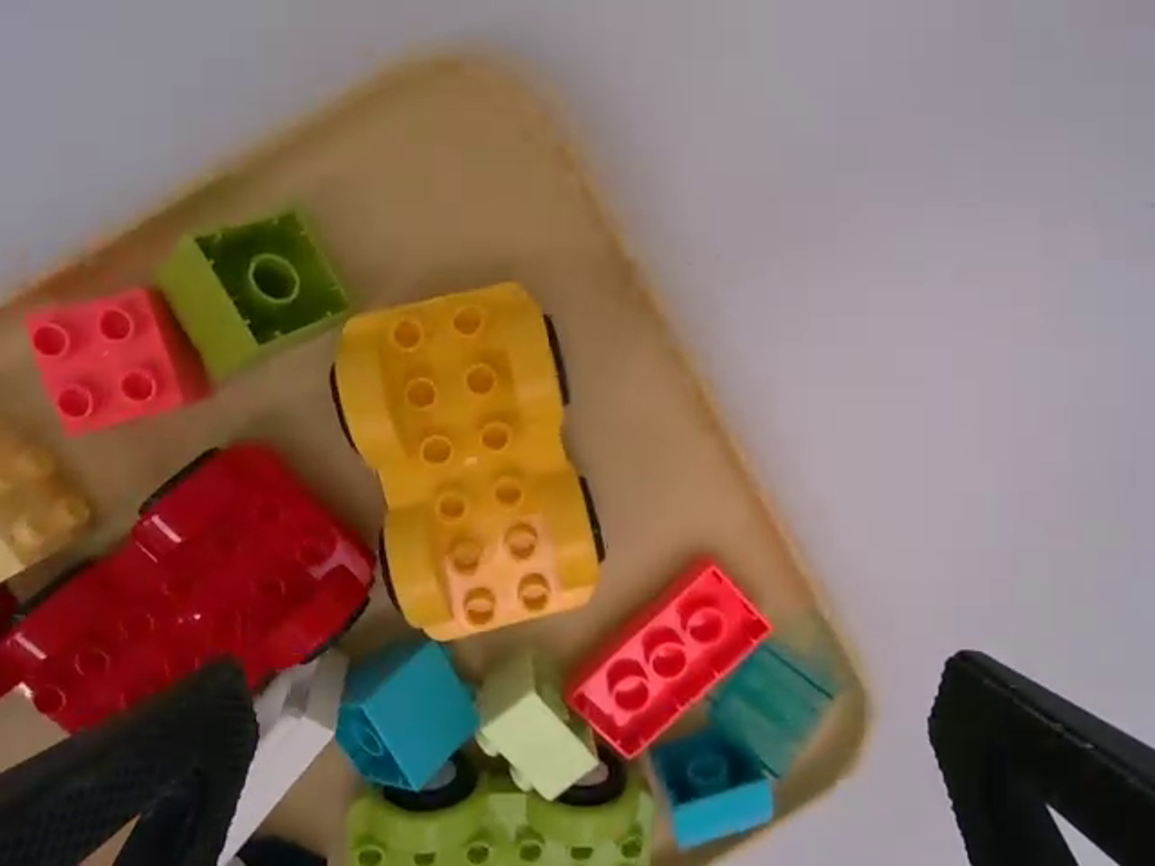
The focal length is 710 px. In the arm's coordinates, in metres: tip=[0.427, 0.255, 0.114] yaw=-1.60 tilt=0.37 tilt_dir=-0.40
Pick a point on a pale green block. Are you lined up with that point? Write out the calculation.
Pale green block: pixel (536, 720)
Spot straight below the gripper: (547, 530)
Gap right in the picture ≈ -0.003 m
Gap up in the picture ≈ -0.059 m
Picture right, in the arm's axes = (cos(yaw), sin(yaw)) = (cos(-1.60), sin(-1.60)) = (-0.029, -1.000)
Picture up, in the arm's axes = (-sin(yaw), cos(yaw)) = (1.000, -0.029)
Move = gap right × picture right + gap up × picture up = -0.003 × (-0.029, -1.000) + (-0.059) × (1.000, -0.029) = (-0.059, 0.005) m
Target = tip + move = (0.427, 0.255) + (-0.059, 0.005) = (0.368, 0.260) m
Length of the move = √((-0.059)² + 0.005²) = 0.059 m
Lined up (within 0.02 m)? 0.059 ≥ 0.02, so no
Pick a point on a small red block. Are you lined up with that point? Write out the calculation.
Small red block: pixel (107, 372)
Spot straight below the gripper: (547, 530)
Gap right in the picture ≈ -0.115 m
Gap up in the picture ≈ 0.043 m
Picture right, in the arm's axes = (cos(yaw), sin(yaw)) = (cos(-1.60), sin(-1.60)) = (-0.029, -1.000)
Picture up, in the arm's axes = (-sin(yaw), cos(yaw)) = (1.000, -0.029)
Move = gap right × picture right + gap up × picture up = -0.115 × (-0.029, -1.000) + 0.043 × (1.000, -0.029) = (0.046, 0.114) m
Target = tip + move = (0.427, 0.255) + (0.046, 0.114) = (0.473, 0.369) m
Length of the move = √(0.046² + 0.114²) = 0.123 m
Lined up (within 0.02 m)? 0.123 ≥ 0.02, so no
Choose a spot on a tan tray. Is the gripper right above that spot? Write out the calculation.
Tan tray: pixel (452, 163)
Spot straight below the gripper: (547, 530)
Gap right in the picture ≈ -0.024 m
Gap up in the picture ≈ 0.101 m
Picture right, in the arm's axes = (cos(yaw), sin(yaw)) = (cos(-1.60), sin(-1.60)) = (-0.029, -1.000)
Picture up, in the arm's axes = (-sin(yaw), cos(yaw)) = (1.000, -0.029)
Move = gap right × picture right + gap up × picture up = -0.024 × (-0.029, -1.000) + 0.101 × (1.000, -0.029) = (0.102, 0.021) m
Target = tip + move = (0.427, 0.255) + (0.102, 0.021) = (0.529, 0.276) m
Length of the move = √(0.102² + 0.021²) = 0.104 m
Lined up (within 0.02 m)? 0.104 ≥ 0.02, so no
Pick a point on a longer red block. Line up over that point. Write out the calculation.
Longer red block: pixel (668, 659)
Spot straight below the gripper: (547, 530)
Gap right in the picture ≈ 0.041 m
Gap up in the picture ≈ -0.052 m
Picture right, in the arm's axes = (cos(yaw), sin(yaw)) = (cos(-1.60), sin(-1.60)) = (-0.029, -1.000)
Picture up, in the arm's axes = (-sin(yaw), cos(yaw)) = (1.000, -0.029)
Move = gap right × picture right + gap up × picture up = 0.041 × (-0.029, -1.000) + (-0.052) × (1.000, -0.029) = (-0.053, -0.039) m
Target = tip + move = (0.427, 0.255) + (-0.053, -0.039) = (0.374, 0.216) m
Length of the move = √((-0.053)² + (-0.039)²) = 0.066 m
Lined up already (within 0.02 m)? 0.066 ≥ 0.02, so no
